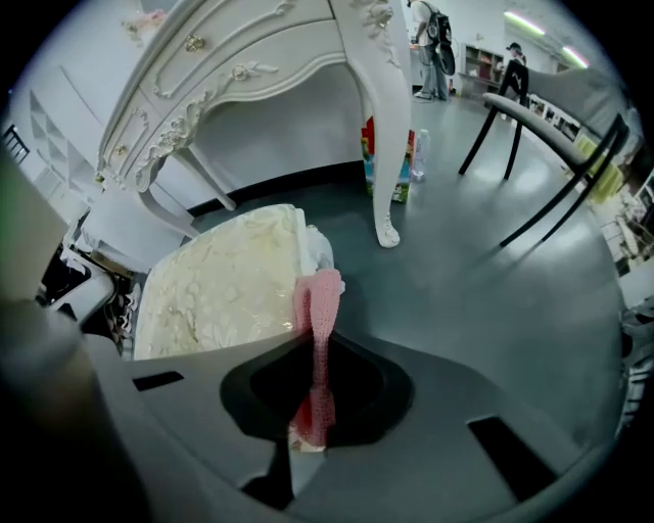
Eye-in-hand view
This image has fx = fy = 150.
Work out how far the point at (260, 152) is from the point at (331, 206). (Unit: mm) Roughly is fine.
It comes to 472 millimetres.
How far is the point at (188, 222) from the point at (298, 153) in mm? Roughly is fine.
Best guess: 1171 millimetres.
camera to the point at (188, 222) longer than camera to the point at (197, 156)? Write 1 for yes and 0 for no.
1
